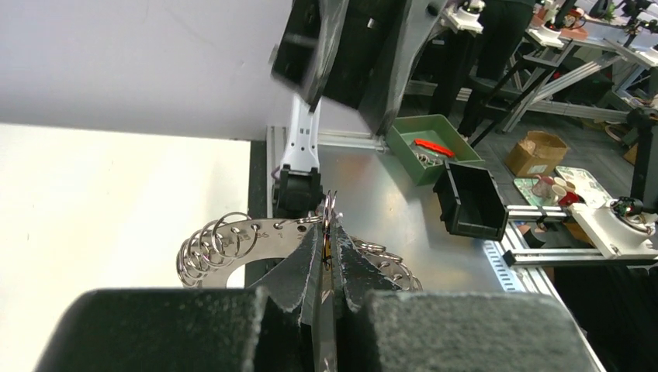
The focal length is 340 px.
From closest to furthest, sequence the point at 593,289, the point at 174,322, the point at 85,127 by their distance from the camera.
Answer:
the point at 174,322
the point at 85,127
the point at 593,289

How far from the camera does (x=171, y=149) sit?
72.9 cm

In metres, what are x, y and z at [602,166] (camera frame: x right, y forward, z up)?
(2.273, 2.807, 0.195)

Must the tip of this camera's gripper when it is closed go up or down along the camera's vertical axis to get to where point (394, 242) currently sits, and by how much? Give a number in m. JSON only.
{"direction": "down", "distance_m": 0.090}

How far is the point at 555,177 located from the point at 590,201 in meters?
0.28

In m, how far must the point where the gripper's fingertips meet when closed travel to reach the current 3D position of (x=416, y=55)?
0.09

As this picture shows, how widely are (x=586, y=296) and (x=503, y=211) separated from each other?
1.277 ft

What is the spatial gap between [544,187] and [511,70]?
101.2cm

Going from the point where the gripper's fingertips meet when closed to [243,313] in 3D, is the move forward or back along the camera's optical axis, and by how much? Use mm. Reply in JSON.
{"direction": "back", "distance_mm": 118}

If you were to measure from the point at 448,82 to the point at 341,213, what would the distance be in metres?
1.68

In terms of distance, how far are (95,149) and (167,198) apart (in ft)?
0.66

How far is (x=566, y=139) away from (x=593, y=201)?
0.82 m

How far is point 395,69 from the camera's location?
0.472ft

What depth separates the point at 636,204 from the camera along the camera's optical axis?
2.429ft

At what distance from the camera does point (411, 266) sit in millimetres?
657

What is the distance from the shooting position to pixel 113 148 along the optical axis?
695 millimetres

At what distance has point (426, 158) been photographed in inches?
34.73

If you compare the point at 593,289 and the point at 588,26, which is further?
the point at 588,26

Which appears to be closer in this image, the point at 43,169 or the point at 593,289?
the point at 43,169

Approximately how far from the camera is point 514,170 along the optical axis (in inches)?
94.11

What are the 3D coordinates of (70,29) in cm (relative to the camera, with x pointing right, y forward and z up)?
(-48.5, 61.6, 29.5)

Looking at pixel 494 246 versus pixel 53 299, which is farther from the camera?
pixel 494 246

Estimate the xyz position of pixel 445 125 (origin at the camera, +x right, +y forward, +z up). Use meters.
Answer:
(0.317, 0.954, 0.180)

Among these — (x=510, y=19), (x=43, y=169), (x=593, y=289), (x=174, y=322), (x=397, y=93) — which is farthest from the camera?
(x=510, y=19)

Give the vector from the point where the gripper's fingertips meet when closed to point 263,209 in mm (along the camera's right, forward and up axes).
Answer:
(-138, 526, -22)

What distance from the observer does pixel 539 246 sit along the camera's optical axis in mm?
759

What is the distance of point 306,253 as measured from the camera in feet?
0.34
